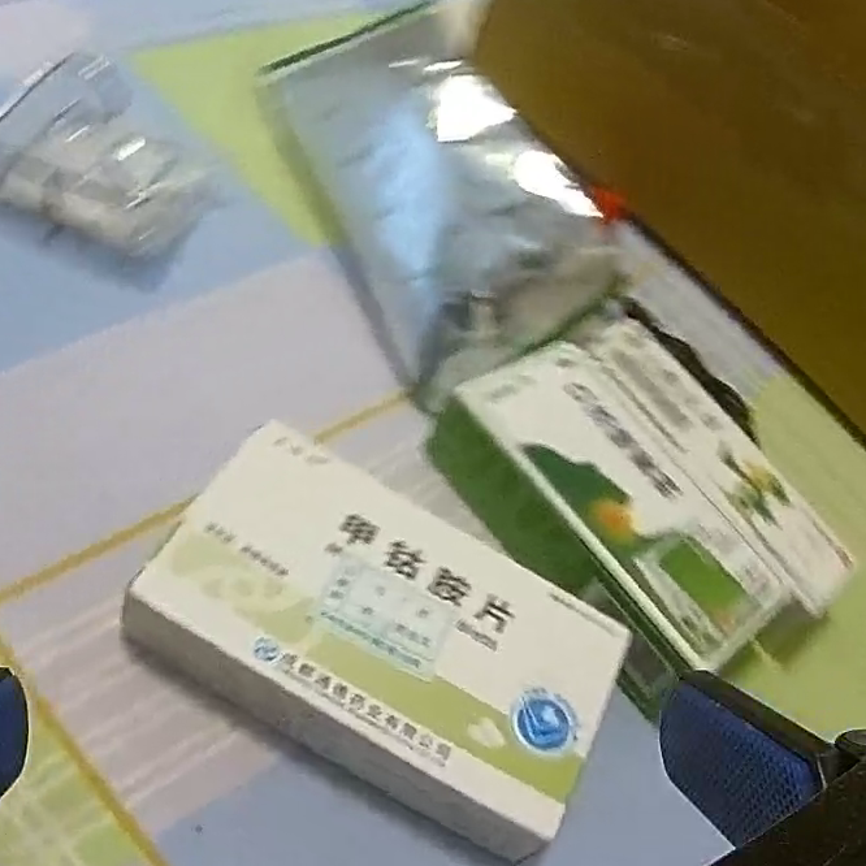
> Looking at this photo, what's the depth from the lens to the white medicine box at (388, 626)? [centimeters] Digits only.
25.0
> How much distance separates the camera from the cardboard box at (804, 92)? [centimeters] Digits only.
35.0
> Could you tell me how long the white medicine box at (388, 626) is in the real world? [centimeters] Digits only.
12.5
